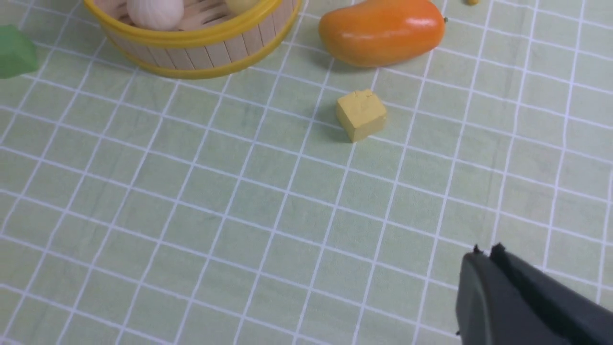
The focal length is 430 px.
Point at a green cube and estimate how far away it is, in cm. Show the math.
Pixel: (17, 48)
Edge pixels: (19, 30), (19, 74)
Size in pixels = 74 - 30 = 44 px
Actual size: about 4.6 cm
Distance from the camera = focal length * actual size / size in pixels = 430 * 4.6 / 44 = 45.0 cm
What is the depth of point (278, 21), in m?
0.443
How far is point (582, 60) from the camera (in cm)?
45.8
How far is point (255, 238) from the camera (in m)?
0.402
